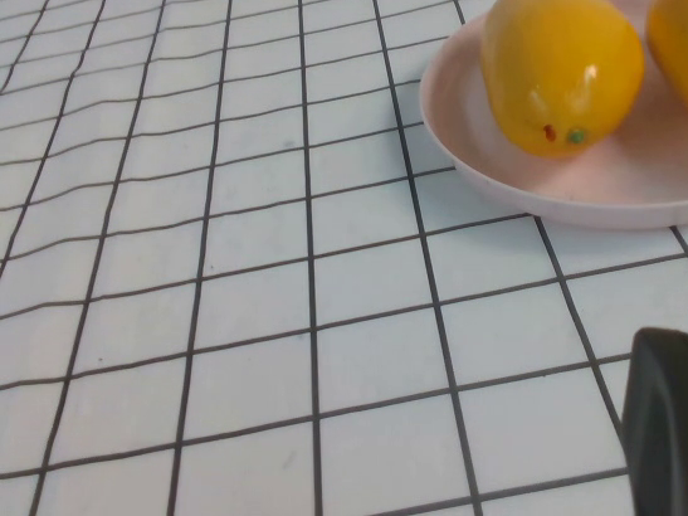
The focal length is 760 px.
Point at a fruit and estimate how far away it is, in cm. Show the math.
Pixel: (560, 50)
Endpoints: (497, 122), (613, 7)
Apparent span = sqrt((613 - 497)**2 + (122 - 7)**2) = 163 px
Real span ~ 6.8 cm
Depth = focal length * real span / apparent span = 760 * 6.8 / 163 = 31.7 cm
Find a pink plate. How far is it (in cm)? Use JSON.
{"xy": [658, 173], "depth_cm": 32.7}
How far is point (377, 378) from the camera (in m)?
0.281
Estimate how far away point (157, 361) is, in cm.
31.1
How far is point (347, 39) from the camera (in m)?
0.479
